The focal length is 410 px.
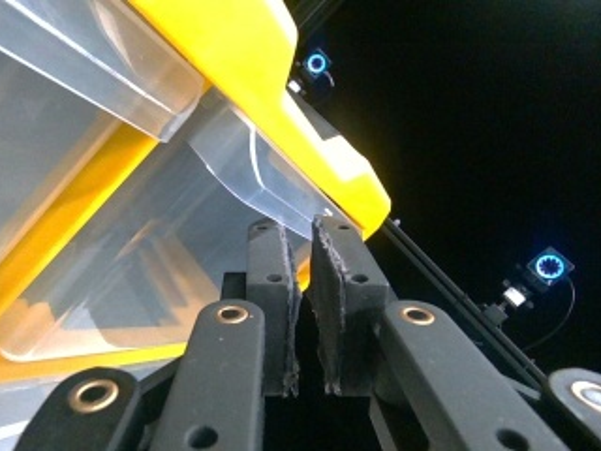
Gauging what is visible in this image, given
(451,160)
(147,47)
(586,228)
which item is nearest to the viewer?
(147,47)

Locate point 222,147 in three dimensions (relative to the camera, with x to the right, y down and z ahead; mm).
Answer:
(-15, -15, 80)

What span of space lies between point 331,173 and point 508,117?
3.727 ft

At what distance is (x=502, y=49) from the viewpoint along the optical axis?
108.0cm

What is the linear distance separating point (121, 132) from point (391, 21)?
4.083 ft

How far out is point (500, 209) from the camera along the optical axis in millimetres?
1058

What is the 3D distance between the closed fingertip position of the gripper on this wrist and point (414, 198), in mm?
1068

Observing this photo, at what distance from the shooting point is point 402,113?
1.165 m

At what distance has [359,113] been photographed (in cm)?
119.3

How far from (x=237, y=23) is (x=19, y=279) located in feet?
0.227

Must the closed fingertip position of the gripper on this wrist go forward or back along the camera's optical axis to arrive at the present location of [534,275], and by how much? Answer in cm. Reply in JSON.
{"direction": "forward", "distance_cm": 85.8}

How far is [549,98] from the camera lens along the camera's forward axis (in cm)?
104.2

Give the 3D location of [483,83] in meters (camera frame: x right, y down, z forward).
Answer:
(0.471, -0.368, 1.100)

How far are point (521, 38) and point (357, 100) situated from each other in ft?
1.373

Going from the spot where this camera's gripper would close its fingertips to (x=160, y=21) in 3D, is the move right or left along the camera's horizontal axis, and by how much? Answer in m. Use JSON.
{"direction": "left", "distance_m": 0.019}

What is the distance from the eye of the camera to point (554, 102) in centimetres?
103.7

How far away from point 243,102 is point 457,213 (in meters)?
1.098

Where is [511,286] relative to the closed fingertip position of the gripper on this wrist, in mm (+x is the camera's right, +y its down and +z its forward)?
(493, 136, 886)

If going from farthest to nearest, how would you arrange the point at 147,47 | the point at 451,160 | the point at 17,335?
the point at 451,160 > the point at 17,335 > the point at 147,47

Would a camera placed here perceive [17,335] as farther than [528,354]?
No

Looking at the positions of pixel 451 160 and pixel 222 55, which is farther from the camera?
pixel 451 160

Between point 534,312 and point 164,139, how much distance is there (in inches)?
42.68

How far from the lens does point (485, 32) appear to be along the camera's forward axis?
3.585 feet

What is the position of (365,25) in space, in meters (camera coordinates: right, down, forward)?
(0.181, -0.566, 1.171)

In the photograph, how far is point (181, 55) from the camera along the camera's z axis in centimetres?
6.3

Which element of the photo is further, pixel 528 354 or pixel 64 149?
pixel 528 354

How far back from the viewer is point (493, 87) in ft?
3.579
